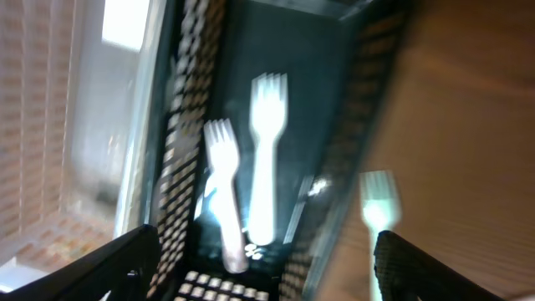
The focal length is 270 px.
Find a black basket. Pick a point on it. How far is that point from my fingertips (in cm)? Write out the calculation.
Where the fingertips would meet: pixel (264, 249), depth ≈ 9.5 cm
Black basket: pixel (232, 40), depth ≈ 22.1 cm
Forward = object depth - fingertip depth = 22.1 - 9.5 = 12.6 cm
Right of the fingertips ≈ -2.6 cm
Down from the fingertips ≈ -12.3 cm
Total distance = √(forward² + right² + down²) = √(12.6² + (-2.6)² + (-12.3)²) = 17.8 cm
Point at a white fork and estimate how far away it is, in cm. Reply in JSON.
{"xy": [221, 145], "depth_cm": 24.4}
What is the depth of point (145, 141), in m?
0.161
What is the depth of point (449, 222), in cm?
24.7
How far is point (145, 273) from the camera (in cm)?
8.7
